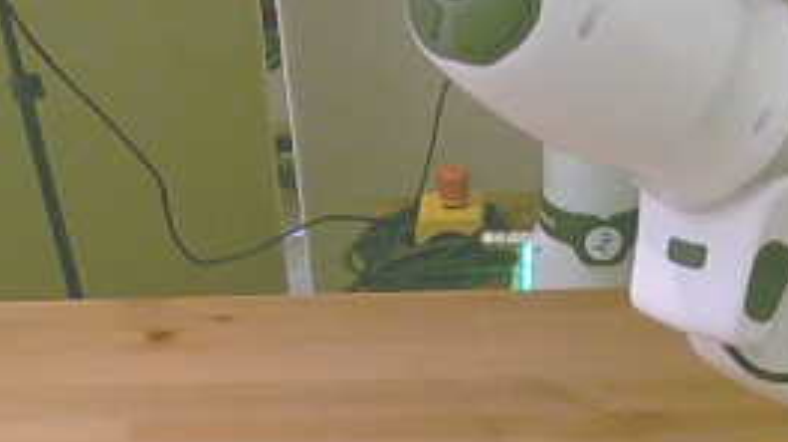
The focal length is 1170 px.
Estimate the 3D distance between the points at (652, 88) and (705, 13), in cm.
3.0
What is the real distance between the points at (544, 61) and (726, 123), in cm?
7.9
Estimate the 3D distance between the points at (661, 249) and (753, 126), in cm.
8.0
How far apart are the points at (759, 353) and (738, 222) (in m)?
0.058
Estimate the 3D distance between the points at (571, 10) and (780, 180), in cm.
11.8
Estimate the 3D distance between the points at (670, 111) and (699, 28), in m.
0.028
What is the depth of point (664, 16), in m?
0.376
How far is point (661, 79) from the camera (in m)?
0.386
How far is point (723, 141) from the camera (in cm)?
41.8
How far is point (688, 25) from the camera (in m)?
0.382
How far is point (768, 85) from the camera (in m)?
0.413
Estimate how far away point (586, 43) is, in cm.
37.0
